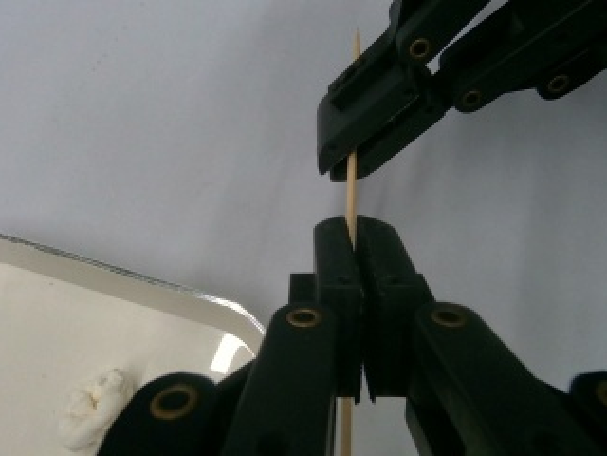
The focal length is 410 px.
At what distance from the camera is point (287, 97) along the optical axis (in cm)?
19.0

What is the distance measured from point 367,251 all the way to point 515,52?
67 mm

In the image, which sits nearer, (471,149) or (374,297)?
(374,297)

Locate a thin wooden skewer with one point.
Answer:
(353, 194)

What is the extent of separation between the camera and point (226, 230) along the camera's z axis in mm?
168

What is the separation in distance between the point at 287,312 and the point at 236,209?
10.4 cm

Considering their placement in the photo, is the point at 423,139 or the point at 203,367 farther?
the point at 423,139

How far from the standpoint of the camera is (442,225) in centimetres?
16.6

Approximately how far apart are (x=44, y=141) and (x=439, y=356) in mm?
193

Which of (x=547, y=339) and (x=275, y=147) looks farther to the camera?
(x=275, y=147)

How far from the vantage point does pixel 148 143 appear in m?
0.183

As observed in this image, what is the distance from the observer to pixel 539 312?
0.153 meters

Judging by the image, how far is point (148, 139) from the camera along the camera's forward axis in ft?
0.604

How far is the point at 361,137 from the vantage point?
0.124 metres

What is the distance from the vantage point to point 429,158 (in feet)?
0.581

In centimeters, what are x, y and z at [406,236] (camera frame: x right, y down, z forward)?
(4.1, 0.3, 16.5)

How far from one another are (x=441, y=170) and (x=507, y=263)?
0.152 ft

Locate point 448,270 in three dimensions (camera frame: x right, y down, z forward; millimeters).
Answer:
(56, 17, 160)
